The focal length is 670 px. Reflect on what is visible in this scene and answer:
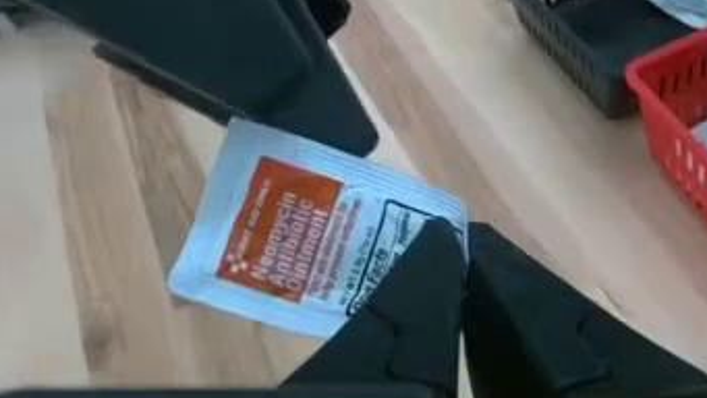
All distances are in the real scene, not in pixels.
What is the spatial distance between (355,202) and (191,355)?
0.219m

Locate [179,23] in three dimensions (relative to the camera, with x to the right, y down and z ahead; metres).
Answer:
(-0.024, -0.025, 0.094)

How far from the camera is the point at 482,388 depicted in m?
0.088

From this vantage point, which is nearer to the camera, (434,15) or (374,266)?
(374,266)

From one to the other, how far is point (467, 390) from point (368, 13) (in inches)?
9.35

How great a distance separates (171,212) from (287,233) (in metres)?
0.256

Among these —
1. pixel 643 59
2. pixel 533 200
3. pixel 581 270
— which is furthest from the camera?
pixel 533 200

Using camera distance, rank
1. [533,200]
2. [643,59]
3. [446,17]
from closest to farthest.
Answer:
1. [643,59]
2. [533,200]
3. [446,17]

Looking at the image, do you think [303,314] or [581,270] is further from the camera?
[581,270]

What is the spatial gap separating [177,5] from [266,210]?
36mm

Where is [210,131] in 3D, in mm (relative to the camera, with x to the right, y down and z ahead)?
(-79, -38, 380)

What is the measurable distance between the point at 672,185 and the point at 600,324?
256 mm

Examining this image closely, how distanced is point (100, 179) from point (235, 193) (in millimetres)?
291

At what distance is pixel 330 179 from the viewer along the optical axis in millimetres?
112

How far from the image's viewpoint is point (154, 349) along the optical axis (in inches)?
12.35

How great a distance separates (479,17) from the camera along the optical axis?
0.382 metres

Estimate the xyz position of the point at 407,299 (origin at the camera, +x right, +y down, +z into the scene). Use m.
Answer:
(0.006, 0.011, 0.078)

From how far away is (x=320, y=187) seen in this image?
112 mm

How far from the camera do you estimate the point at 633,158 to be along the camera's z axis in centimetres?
30.9

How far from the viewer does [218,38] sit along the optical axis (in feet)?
0.307

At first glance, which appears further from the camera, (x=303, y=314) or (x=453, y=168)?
(x=453, y=168)

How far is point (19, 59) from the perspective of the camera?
45.6cm

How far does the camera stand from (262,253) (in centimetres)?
11.2
